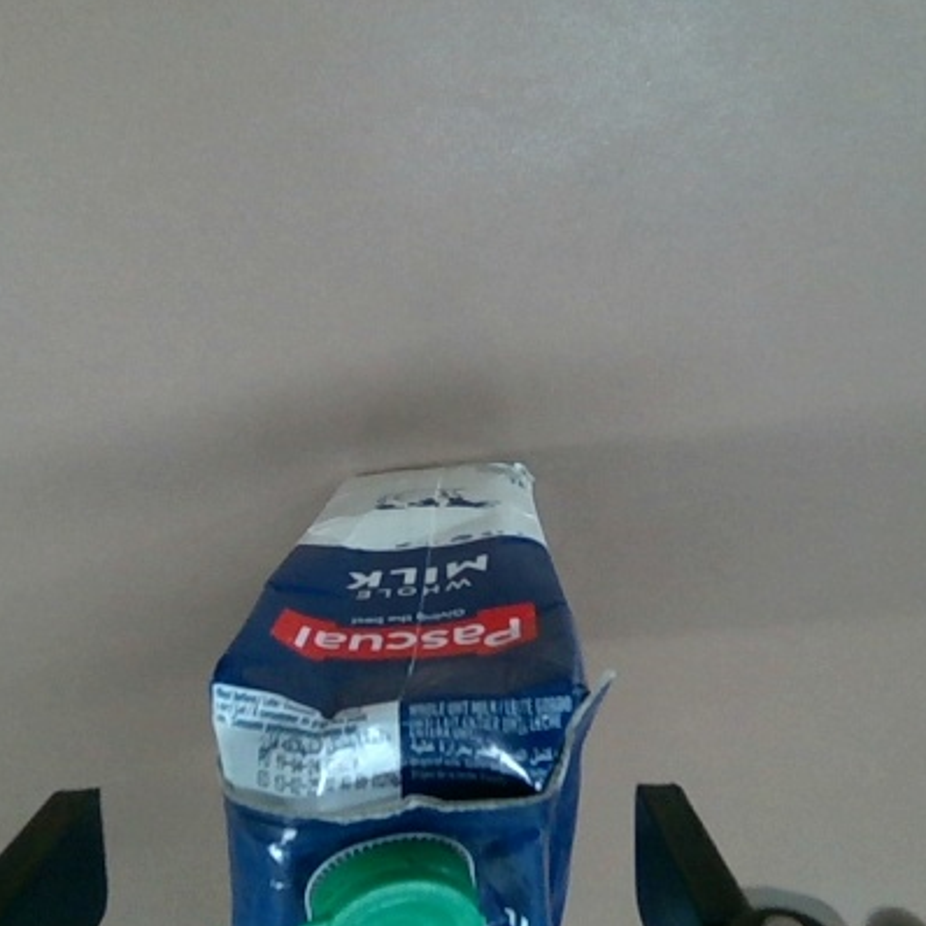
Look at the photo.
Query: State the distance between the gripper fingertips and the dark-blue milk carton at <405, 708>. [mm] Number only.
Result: 19
